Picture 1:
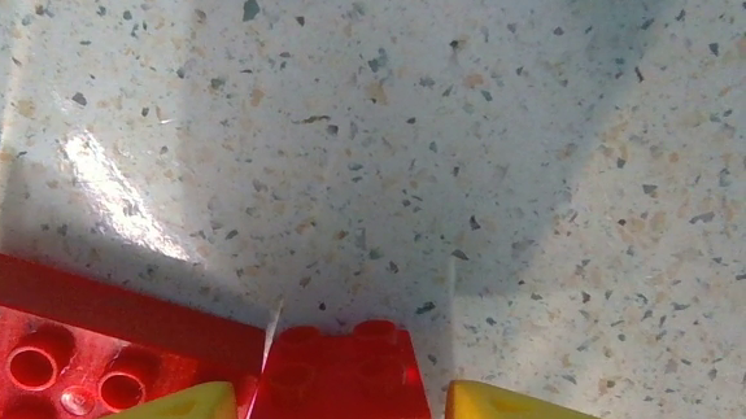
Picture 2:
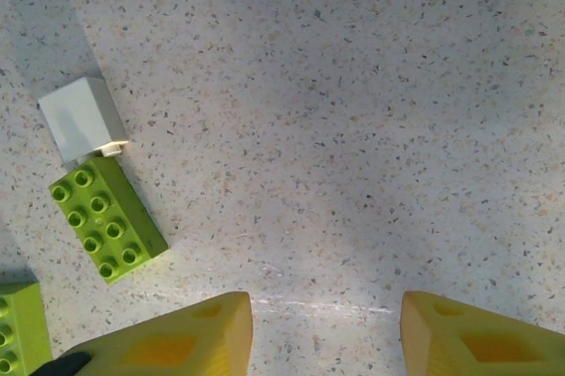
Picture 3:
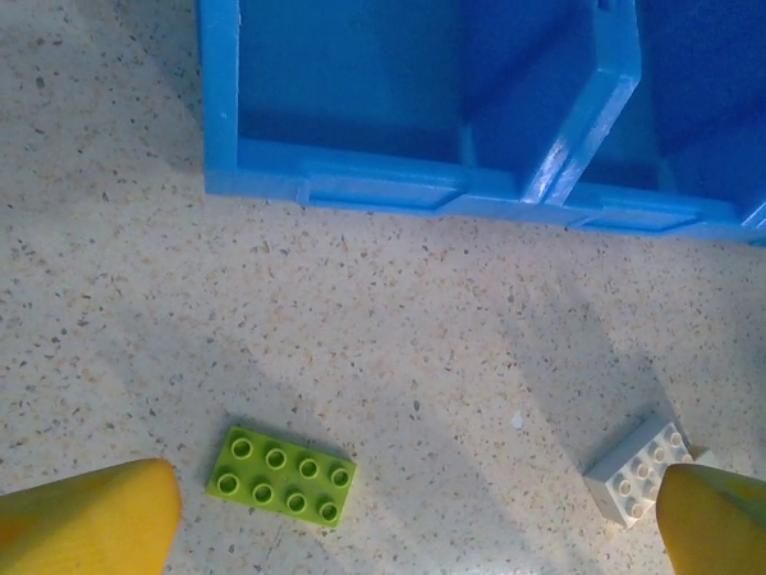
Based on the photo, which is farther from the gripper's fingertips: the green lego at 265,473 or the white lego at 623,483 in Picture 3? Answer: white lego
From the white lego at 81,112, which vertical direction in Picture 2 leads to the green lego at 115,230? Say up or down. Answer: down
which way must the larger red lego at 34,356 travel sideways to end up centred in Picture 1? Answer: right
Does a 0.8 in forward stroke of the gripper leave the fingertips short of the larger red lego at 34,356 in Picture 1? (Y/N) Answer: N
